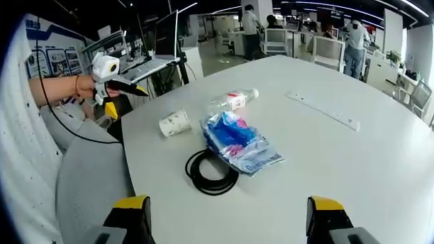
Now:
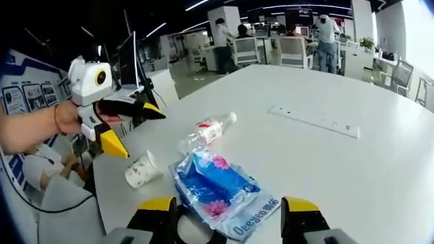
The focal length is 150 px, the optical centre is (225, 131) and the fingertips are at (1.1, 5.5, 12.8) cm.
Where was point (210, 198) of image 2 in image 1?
[232, 142]
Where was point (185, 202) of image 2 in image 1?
[210, 144]
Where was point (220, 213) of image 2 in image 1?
[237, 152]
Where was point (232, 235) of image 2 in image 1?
[244, 169]
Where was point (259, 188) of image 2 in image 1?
[269, 143]
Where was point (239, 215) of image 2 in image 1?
[251, 160]
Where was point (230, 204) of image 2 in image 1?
[246, 146]
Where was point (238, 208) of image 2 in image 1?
[251, 152]
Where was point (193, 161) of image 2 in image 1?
[221, 117]
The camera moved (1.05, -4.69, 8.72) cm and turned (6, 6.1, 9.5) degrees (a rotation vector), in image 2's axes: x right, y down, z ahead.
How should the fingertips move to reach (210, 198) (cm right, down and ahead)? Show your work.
In image 1: (232, 142)
Lens distortion: too large to triangulate
Estimated depth ≈ 21.0 cm
Right of the camera ≈ -2.2 cm
Down from the camera ≈ 10.1 cm
From the fingertips = (right, down, depth) - fingertips = (-2.2, 10.1, 21.0) - (1.1, 5.5, 12.8) = (-3.3, 4.6, 8.2) cm
Between the fingers? no
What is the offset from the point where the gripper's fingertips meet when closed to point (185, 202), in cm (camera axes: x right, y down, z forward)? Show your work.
In image 1: (210, 144)
Lens distortion: too large to triangulate
Estimated depth ≈ 22.0 cm
Right of the camera ≈ -6.6 cm
Down from the camera ≈ 11.7 cm
From the fingertips = (right, down, depth) - fingertips = (-6.6, 11.7, 22.0) - (1.1, 5.5, 12.8) = (-7.7, 6.2, 9.2) cm
Between the fingers? no
